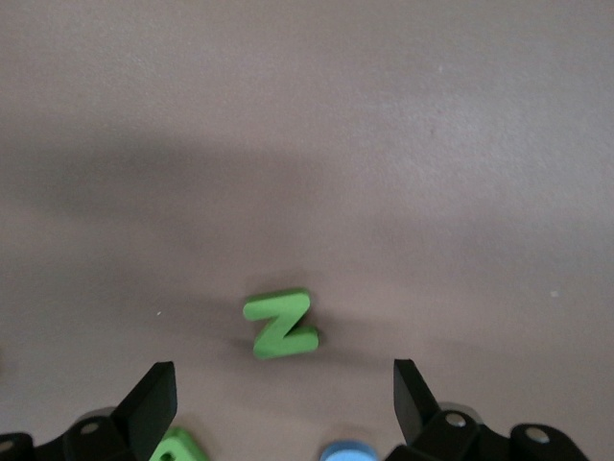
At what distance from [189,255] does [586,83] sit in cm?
19.5

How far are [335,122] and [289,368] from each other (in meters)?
0.121

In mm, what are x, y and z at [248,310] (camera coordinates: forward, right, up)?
(176, -29, -37)

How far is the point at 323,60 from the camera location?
0.521 ft

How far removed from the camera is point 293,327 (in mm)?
183

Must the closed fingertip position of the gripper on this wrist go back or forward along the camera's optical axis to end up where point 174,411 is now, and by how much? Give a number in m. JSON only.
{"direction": "back", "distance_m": 0.019}

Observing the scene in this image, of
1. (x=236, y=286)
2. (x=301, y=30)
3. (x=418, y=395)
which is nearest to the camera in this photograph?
(x=418, y=395)

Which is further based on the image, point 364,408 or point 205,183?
point 364,408

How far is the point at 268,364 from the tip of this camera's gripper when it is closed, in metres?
0.026

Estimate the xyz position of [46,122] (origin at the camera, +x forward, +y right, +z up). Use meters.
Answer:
(0.163, -0.117, 0.049)

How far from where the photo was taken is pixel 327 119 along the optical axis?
16.4 centimetres

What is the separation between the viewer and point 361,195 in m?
0.170

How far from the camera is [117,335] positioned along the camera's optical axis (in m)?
0.183

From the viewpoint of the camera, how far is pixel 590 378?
7.46 inches

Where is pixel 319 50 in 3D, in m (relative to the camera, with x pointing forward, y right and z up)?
(0.158, 0.005, 0.078)

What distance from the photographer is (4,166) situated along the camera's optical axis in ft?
0.549

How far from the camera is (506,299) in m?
0.181

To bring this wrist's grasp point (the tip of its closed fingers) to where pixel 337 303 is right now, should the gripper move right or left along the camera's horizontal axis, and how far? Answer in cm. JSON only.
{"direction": "right", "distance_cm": 2.4}

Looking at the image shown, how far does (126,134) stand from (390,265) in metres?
0.135

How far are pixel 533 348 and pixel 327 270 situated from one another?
0.370ft

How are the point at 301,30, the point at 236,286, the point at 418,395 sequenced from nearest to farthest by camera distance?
the point at 418,395 → the point at 301,30 → the point at 236,286

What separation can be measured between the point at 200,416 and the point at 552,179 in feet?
0.685

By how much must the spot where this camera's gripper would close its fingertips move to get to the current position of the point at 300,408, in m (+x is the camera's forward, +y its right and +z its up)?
(0.028, 0.006, -0.032)

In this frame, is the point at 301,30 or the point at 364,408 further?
the point at 364,408

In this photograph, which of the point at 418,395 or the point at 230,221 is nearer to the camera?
the point at 418,395

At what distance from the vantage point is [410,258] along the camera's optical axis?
0.579 ft

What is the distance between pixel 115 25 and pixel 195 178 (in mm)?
71
